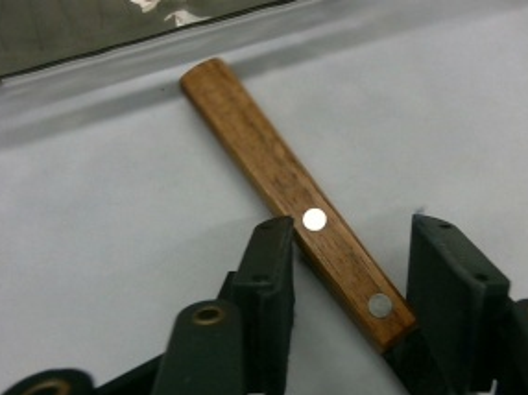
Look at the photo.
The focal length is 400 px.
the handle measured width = 1.1 cm
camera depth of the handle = 9.6 cm
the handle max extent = 8.7 cm
